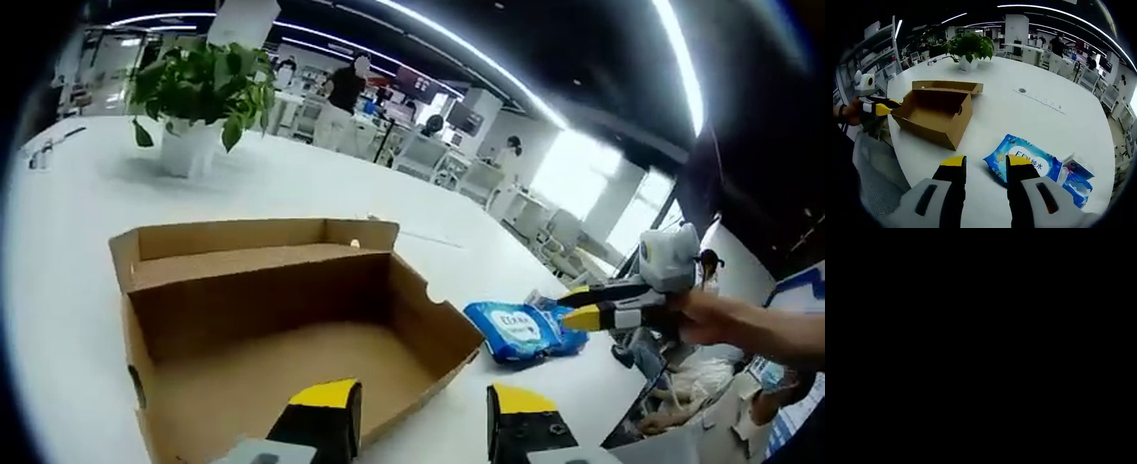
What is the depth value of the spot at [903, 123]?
25.0 centimetres.
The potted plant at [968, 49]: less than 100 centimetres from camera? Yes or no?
Yes.
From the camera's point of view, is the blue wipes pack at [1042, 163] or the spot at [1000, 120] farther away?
The spot at [1000, 120].
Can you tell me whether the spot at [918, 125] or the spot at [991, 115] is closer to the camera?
The spot at [918, 125].
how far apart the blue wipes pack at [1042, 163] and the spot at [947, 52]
77.4 centimetres.
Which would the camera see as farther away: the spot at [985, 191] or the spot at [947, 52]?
The spot at [947, 52].
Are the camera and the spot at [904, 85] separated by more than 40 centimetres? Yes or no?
Yes.
